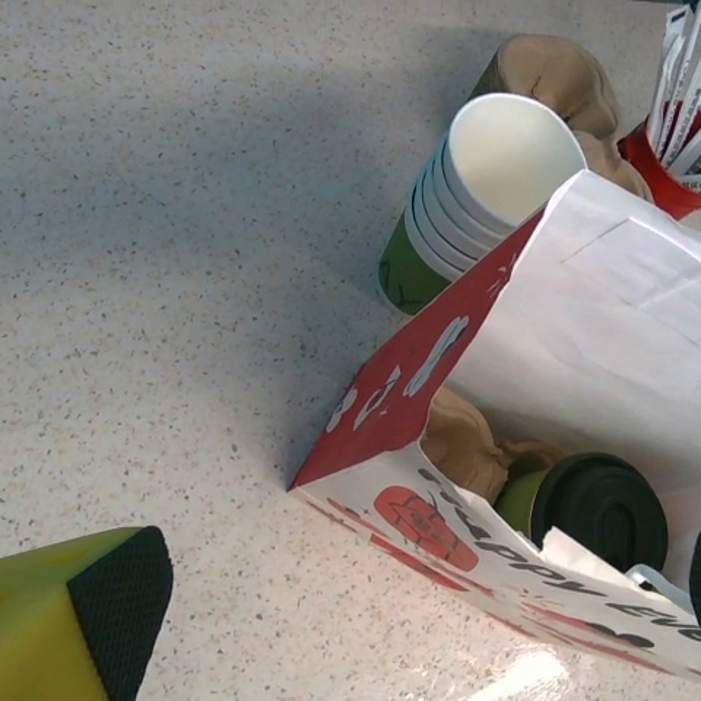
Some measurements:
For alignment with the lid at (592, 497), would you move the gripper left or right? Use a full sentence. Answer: Measured against the claw, the lid at (592, 497) lies right.
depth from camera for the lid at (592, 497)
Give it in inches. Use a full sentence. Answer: Along the camera's viewing axis, the lid at (592, 497) is 12.5 inches out.
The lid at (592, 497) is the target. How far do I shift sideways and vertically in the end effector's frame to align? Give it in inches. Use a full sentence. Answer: In gripper coordinates, pointing the fingers straight at the lid at (592, 497) calls for a shift of 3.6 inches right and 5.7 inches down.
